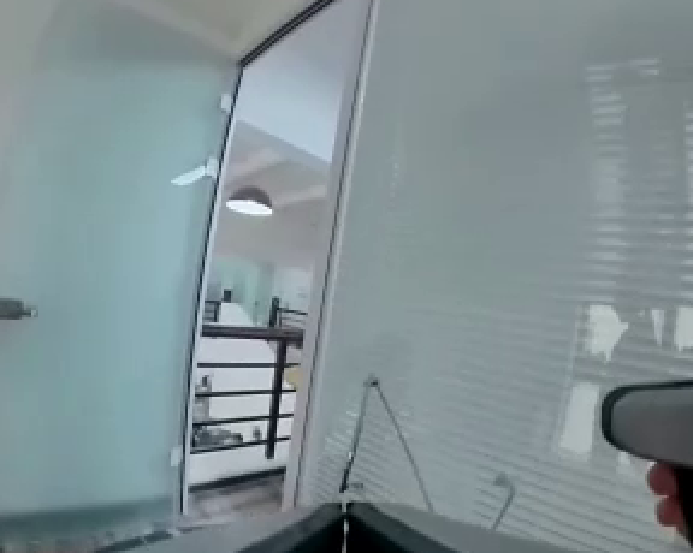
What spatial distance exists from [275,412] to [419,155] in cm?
201.4

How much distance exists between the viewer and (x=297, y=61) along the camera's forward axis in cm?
166.3

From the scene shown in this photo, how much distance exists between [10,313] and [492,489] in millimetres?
1628

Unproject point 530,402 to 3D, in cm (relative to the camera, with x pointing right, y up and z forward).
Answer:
(32.0, -21.1, 56.4)

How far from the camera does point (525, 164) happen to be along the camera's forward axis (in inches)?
25.73

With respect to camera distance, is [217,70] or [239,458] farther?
[239,458]

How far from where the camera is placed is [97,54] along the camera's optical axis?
128.0 cm

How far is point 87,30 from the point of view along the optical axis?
4.053ft

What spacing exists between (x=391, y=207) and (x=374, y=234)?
75 mm

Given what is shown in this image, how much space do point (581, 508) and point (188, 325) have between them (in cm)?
166.2

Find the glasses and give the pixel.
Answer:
[359,441]

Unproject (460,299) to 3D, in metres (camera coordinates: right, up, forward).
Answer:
(0.225, -0.042, 0.701)

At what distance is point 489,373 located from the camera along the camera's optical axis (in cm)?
62.7

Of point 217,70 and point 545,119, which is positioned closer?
point 545,119

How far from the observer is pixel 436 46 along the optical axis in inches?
33.54

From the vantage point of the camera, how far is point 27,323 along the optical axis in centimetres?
115.0

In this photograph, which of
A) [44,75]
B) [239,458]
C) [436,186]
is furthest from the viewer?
[239,458]

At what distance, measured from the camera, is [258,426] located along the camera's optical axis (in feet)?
7.624
